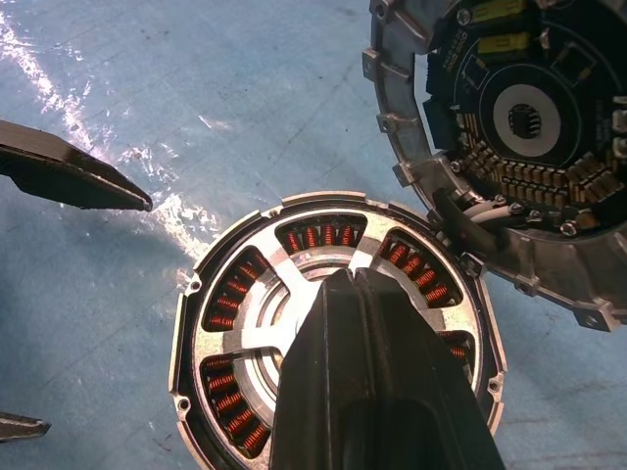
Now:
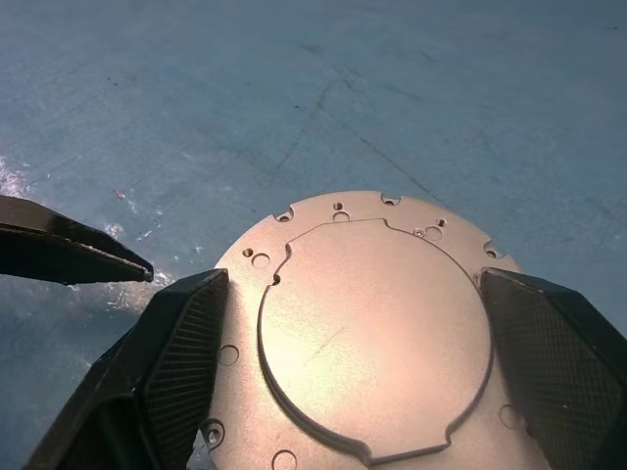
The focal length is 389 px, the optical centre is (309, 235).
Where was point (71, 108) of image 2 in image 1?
[104, 59]
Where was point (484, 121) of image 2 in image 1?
hidden
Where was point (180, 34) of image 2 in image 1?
out of view
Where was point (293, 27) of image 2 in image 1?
out of view
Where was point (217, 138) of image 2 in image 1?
[236, 105]
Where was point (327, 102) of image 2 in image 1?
[351, 77]
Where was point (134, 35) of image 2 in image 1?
out of view
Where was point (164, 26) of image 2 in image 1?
out of view
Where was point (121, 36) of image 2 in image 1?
out of view
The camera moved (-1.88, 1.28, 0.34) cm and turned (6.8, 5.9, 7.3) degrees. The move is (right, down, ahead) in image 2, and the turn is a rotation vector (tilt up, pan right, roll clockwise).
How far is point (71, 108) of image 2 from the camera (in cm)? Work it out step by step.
Match in image 1: (104, 59)
Lens distortion: small
Without the rotation = (104, 59) rotated by (-6.8, -5.9, -7.3) degrees = (41, 133)
Shift in x = 41 − 71 = -30 px
Pixels from centre = 41 − 309 = -268 px
Depth = (focal length × move right − pixels from centre × move ahead) ÷ shift = (389 × (-1.88) − (-268) × 0.34) ÷ (-30) = (-731.32 − (-91.12)) ÷ (-30) = -640.2 ÷ (-30) = 21.3 cm
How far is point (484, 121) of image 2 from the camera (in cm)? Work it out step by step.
Match in image 1: hidden, so can't triangulate
Depth by eye ≈ 20.2 cm
